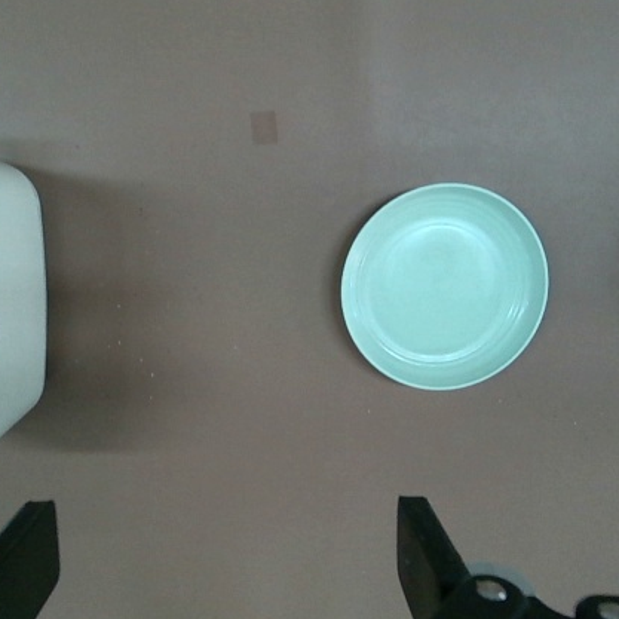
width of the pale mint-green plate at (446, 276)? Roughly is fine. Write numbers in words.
One hundred ninety-eight millimetres
